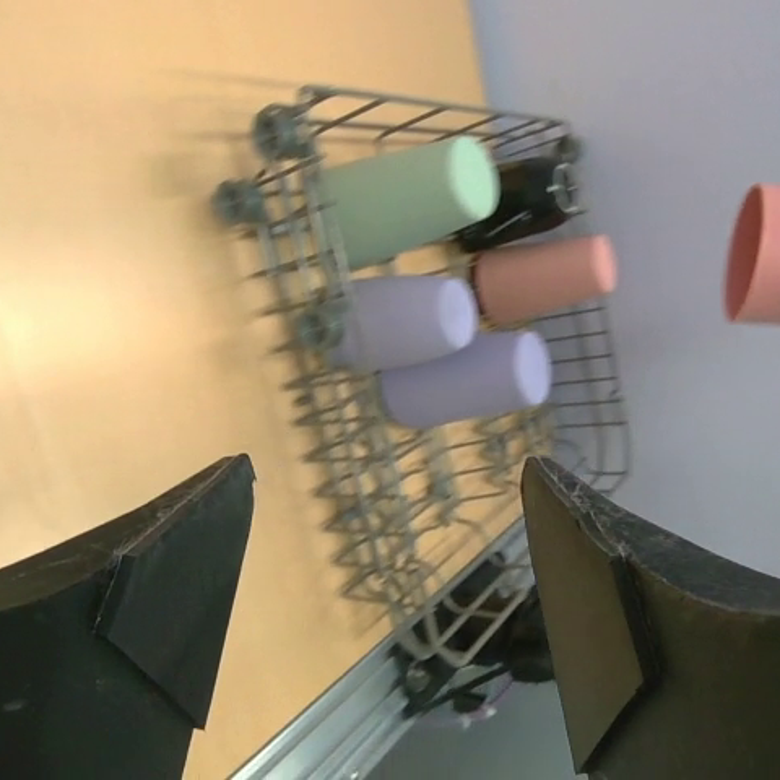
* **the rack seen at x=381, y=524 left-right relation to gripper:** Left
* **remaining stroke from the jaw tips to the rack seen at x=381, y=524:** 0.19 m
